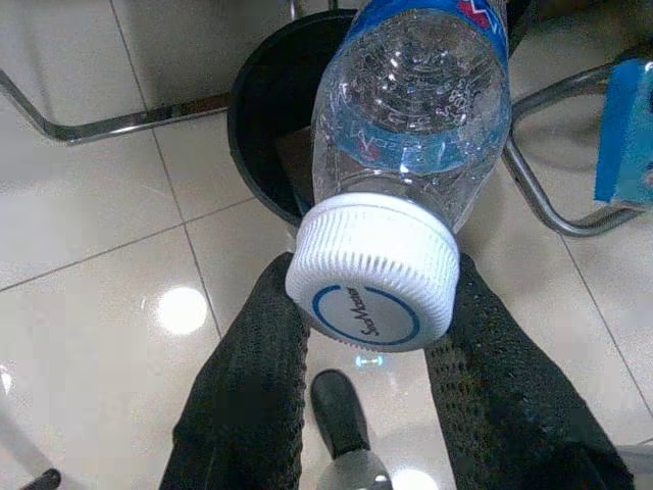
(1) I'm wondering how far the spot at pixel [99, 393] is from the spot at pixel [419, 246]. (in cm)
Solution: The spot at pixel [419, 246] and the spot at pixel [99, 393] are 68.5cm apart.
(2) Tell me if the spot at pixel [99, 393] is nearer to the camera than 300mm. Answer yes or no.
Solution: No.
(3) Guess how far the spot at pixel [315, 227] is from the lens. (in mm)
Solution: The range from the camera to the spot at pixel [315, 227] is 71mm.
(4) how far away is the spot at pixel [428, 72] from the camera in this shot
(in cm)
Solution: In camera coordinates, the spot at pixel [428, 72] has a depth of 10.3cm.
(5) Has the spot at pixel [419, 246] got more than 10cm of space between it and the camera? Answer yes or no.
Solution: No.
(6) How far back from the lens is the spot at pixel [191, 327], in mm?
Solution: Looking through the camera, the spot at pixel [191, 327] is about 628mm away.
